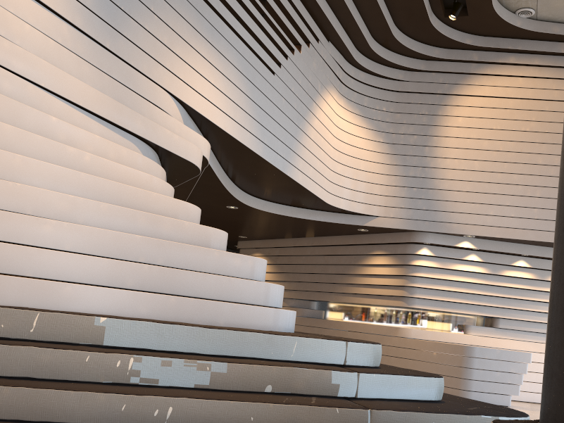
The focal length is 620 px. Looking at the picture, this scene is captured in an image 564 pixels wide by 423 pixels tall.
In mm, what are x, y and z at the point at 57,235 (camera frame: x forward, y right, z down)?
(3685, -1324, 144)

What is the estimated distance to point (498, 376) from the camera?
973 centimetres

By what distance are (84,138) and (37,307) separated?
1417 mm

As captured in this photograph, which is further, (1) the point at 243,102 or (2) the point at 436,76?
(2) the point at 436,76

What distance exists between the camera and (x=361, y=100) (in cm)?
1056

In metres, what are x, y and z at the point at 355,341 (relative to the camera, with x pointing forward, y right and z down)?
(4.19, 0.50, 0.89)

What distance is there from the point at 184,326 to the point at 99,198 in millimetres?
1102

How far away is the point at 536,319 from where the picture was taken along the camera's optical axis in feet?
35.6

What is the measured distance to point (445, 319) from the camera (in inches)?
440

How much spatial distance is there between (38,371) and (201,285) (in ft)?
4.21

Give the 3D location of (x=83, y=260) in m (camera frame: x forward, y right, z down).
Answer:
(3.71, -1.19, 0.30)

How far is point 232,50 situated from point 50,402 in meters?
4.62

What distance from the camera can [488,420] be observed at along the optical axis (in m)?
3.77

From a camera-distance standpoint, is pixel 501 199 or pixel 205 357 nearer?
pixel 205 357

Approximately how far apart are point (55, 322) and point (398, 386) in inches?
85.0

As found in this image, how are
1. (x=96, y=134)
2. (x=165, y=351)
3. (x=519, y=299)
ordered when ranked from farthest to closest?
(x=519, y=299)
(x=96, y=134)
(x=165, y=351)

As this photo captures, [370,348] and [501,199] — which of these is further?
[501,199]

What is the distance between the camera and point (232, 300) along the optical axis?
4273mm

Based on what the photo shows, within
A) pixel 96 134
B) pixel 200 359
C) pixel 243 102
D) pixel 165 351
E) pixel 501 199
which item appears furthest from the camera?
pixel 501 199

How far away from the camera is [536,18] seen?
10084 mm

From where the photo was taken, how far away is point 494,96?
1046 cm

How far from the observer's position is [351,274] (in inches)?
464

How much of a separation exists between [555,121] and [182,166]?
6.95 m
